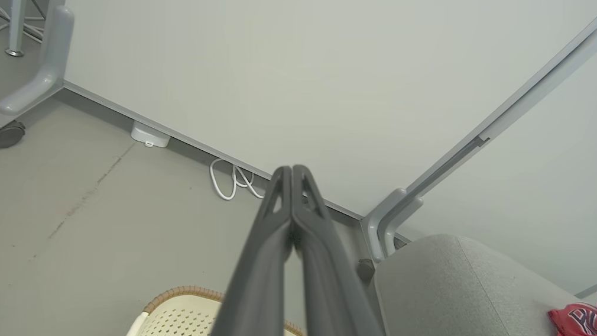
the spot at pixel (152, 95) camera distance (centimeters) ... 67.7
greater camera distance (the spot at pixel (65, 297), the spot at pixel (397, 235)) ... spot at pixel (397, 235)
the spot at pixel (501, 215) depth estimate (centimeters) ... 96.5
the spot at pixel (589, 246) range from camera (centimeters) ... 106.0
